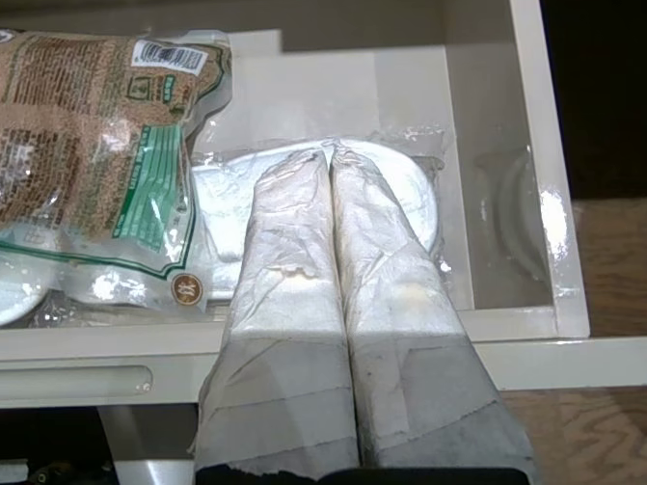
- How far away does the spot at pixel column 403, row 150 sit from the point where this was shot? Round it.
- Approx. 49cm.
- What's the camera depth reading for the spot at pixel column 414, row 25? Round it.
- Approx. 50cm.
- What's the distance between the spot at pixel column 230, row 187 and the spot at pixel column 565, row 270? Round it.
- Approx. 23cm.
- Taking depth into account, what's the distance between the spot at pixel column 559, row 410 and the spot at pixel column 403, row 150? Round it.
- Approx. 54cm.
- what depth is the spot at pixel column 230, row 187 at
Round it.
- Approx. 44cm.
